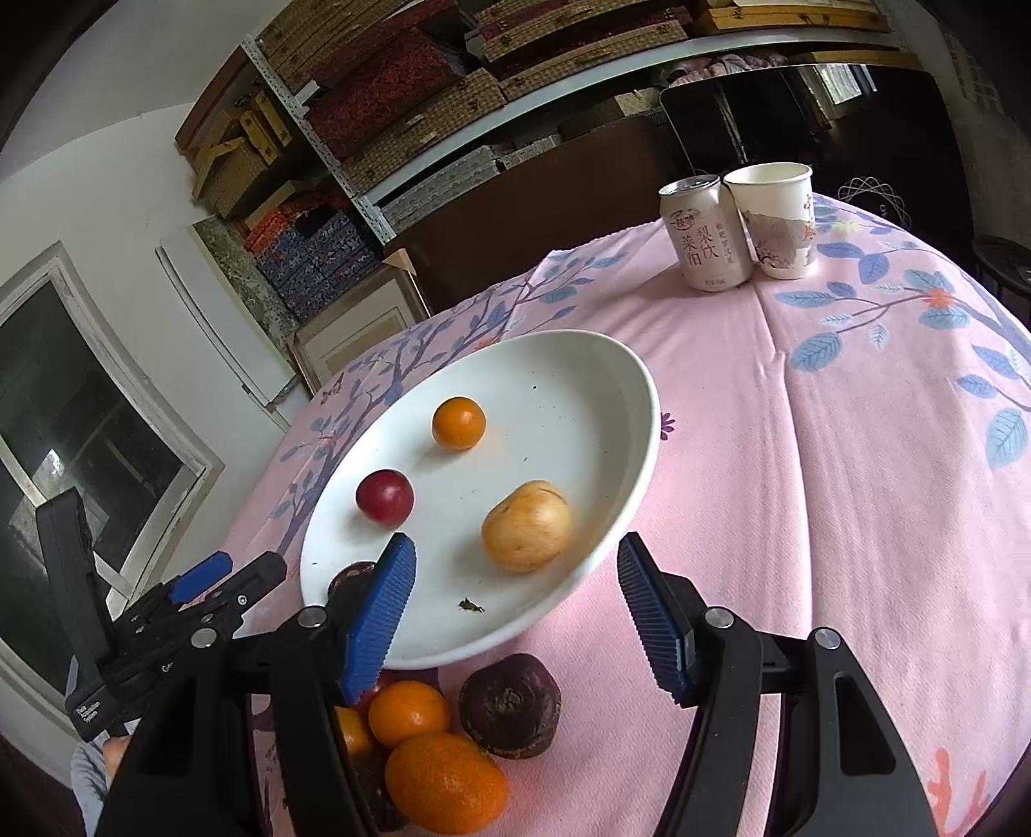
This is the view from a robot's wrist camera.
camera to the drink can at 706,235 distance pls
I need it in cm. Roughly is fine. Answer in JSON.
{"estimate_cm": 25}
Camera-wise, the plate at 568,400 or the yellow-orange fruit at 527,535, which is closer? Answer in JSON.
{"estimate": "yellow-orange fruit"}
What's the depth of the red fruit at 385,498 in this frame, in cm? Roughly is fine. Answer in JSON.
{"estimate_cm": 24}
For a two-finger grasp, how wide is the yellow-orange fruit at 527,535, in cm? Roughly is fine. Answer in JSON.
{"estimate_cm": 4}
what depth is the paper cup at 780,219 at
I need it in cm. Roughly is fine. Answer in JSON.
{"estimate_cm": 20}
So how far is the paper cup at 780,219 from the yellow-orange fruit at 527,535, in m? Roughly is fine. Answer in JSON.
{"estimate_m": 0.27}
